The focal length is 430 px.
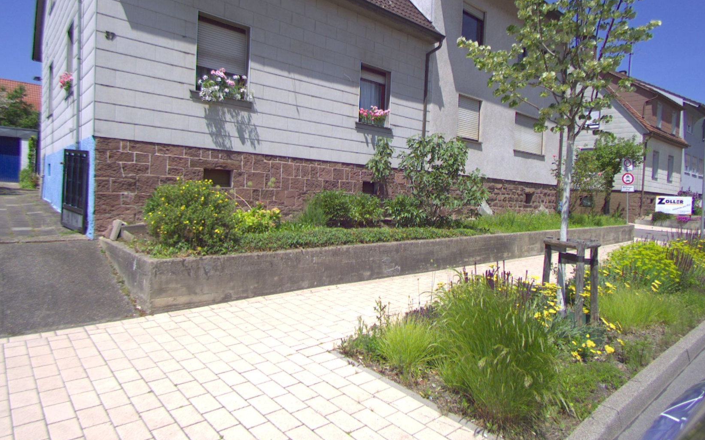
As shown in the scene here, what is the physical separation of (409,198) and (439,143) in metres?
1.50

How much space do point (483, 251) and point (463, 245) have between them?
72cm

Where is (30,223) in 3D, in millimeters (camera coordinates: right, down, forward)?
(-5770, 63, 7398)

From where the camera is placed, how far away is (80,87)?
7.31 metres

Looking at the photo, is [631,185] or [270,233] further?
[631,185]

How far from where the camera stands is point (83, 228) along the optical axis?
7.02 metres

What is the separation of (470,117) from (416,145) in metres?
3.68

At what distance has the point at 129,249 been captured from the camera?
17.5 ft

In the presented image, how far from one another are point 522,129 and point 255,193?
10.7 meters

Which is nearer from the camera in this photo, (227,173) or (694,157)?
(227,173)

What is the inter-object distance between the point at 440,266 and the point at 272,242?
3568 mm

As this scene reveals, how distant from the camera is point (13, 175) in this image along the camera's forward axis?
65.5 feet

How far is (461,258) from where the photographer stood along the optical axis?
8.51 m

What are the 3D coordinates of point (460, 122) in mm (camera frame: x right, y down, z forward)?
(3237, -2822, 12945)

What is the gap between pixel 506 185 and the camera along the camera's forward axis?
1480cm

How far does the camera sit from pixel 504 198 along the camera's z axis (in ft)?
48.4

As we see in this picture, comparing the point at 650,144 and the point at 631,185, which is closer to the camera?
the point at 631,185

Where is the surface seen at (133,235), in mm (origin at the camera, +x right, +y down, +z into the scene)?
(-3108, 210, 5935)

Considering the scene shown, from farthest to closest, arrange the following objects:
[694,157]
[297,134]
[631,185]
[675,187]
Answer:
[694,157]
[675,187]
[631,185]
[297,134]

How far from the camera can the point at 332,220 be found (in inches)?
333

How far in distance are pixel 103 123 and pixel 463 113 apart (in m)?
9.88

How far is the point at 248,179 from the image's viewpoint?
8320 mm

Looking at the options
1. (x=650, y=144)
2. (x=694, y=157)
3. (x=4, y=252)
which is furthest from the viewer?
(x=694, y=157)
